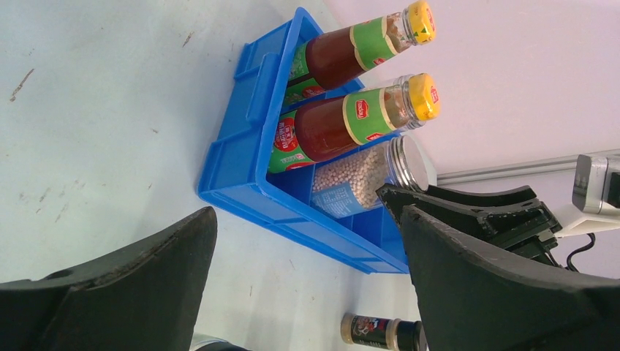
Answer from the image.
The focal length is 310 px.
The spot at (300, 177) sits 12.9 in from the camera.
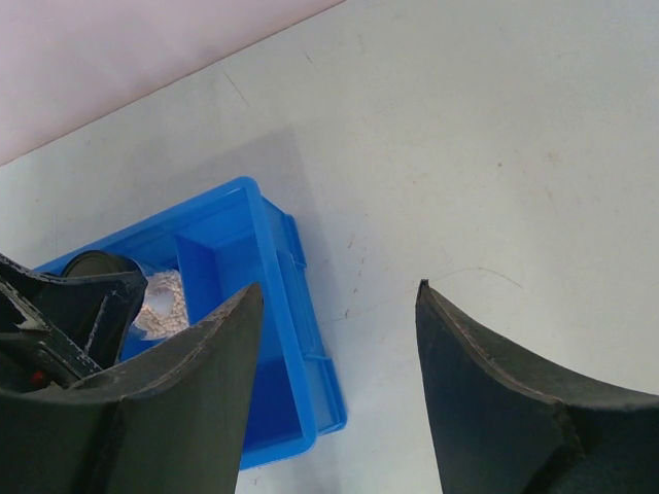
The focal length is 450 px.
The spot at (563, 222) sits 13.1 in from the camera.
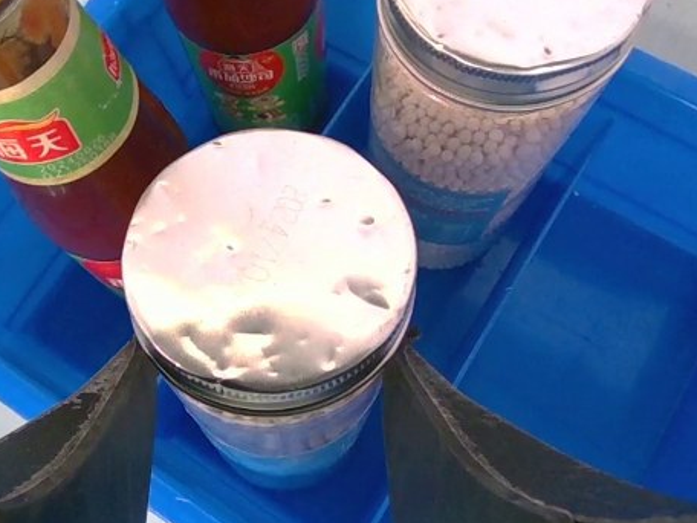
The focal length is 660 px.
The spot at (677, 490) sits 9.1 in from the camera.
